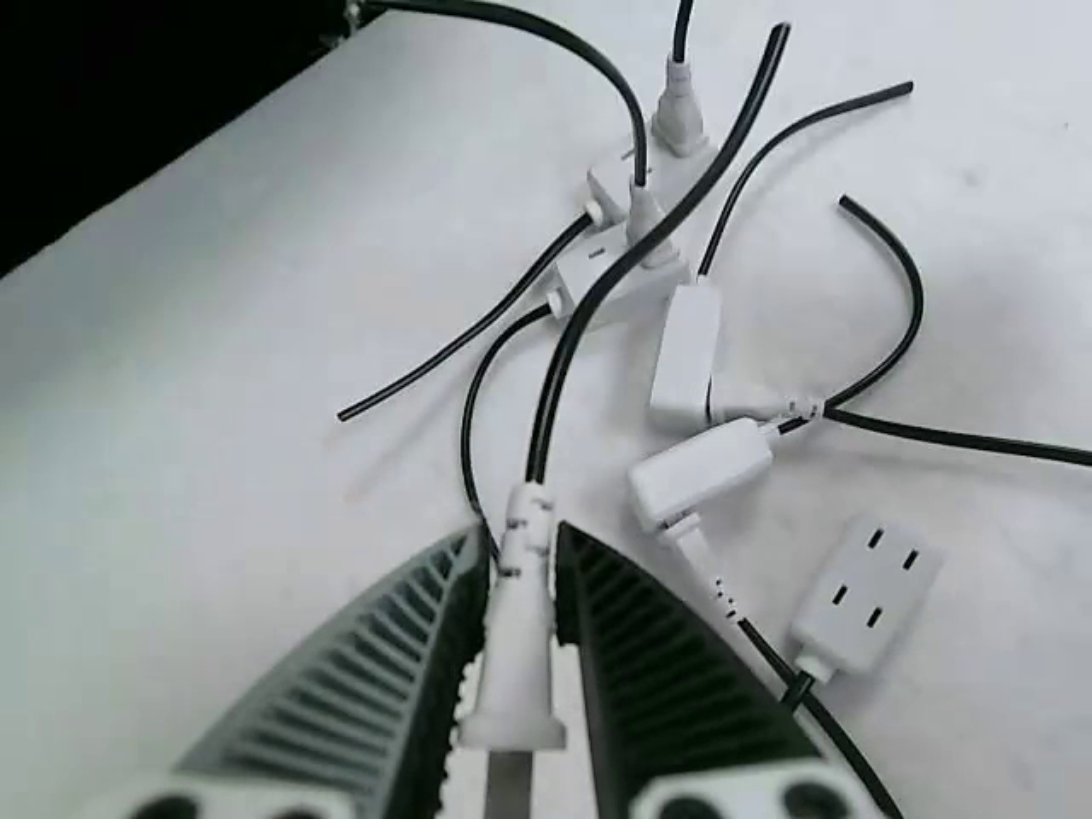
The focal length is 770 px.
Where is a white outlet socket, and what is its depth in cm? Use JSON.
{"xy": [869, 598], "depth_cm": 24.3}
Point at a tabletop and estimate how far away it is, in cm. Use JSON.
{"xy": [207, 429], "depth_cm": 34.3}
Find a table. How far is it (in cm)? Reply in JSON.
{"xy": [207, 393], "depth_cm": 34.9}
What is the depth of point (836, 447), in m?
0.278
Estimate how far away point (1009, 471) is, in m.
0.263
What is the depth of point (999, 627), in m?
0.250
